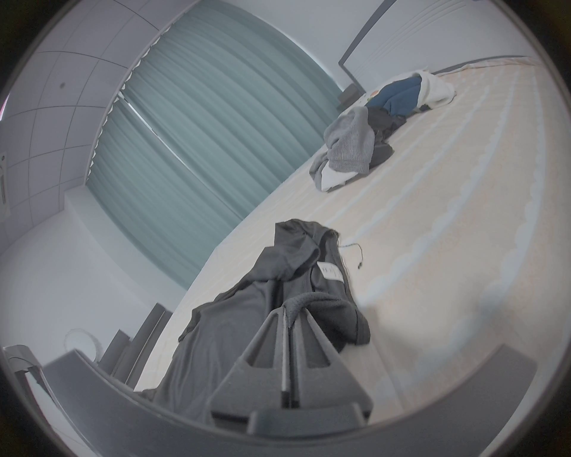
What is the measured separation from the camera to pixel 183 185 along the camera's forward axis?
1.50 metres

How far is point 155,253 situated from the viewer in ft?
6.15

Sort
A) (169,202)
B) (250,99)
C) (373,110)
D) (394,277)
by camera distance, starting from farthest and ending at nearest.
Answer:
(169,202), (250,99), (373,110), (394,277)

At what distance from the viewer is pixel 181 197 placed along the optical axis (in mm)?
1553

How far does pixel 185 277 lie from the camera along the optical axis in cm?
206.1

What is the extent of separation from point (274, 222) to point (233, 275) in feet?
0.69

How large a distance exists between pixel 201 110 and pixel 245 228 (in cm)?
136.2

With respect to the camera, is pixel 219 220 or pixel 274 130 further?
pixel 219 220

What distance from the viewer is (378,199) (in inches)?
7.99

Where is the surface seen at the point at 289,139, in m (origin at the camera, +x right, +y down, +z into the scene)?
(0.047, -0.854, 1.358)

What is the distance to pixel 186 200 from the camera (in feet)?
5.14

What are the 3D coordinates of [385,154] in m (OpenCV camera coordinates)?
(0.200, -0.147, 0.255)

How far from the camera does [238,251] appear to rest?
1.915 feet

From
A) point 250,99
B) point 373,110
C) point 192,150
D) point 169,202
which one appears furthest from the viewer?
point 169,202

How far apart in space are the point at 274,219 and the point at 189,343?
447 millimetres

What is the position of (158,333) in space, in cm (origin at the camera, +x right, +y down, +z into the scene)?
(-165.0, 135.8, 140.6)

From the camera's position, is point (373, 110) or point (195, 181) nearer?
point (373, 110)

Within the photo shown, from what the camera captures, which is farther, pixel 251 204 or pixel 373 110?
pixel 251 204

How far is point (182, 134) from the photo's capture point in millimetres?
1268

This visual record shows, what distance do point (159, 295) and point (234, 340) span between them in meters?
2.48

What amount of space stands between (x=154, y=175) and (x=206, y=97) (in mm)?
1047

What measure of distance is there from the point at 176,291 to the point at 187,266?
1.788 ft

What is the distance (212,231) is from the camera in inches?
68.34
